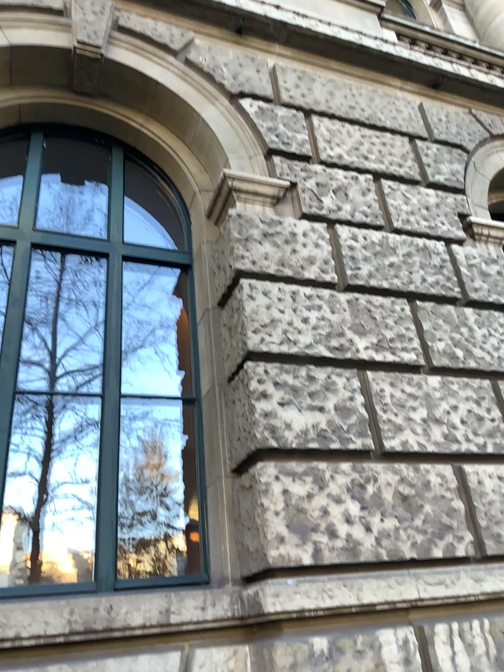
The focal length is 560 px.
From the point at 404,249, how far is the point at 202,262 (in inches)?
51.9

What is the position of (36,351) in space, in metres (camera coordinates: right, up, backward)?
(-1.20, -0.13, -3.12)

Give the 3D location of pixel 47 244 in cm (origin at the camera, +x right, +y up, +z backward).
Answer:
(-127, 53, -349)

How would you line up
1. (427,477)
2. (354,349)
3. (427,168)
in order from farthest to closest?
(427,168) > (354,349) > (427,477)

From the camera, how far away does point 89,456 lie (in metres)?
2.94

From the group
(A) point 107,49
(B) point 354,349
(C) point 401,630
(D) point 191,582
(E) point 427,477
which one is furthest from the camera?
(A) point 107,49

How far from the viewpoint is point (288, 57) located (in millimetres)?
4363

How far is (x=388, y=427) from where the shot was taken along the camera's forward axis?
2.89 metres

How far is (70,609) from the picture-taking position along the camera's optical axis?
2.24m

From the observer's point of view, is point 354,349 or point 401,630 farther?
point 354,349

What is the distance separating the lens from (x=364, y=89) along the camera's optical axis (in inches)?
178

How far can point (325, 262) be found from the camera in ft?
10.9

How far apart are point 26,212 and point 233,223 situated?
1.39 metres

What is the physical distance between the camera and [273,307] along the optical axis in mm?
3004

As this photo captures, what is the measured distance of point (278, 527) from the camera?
2.42 meters

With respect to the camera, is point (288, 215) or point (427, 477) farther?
point (288, 215)

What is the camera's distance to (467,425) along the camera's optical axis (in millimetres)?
3076

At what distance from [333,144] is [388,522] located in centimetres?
262

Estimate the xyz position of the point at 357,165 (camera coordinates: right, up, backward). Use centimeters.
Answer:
(75, 116, -394)

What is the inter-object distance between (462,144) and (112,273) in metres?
3.03

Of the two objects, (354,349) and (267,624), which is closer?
(267,624)

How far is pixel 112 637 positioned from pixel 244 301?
1660mm

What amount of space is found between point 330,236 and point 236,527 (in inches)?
71.8
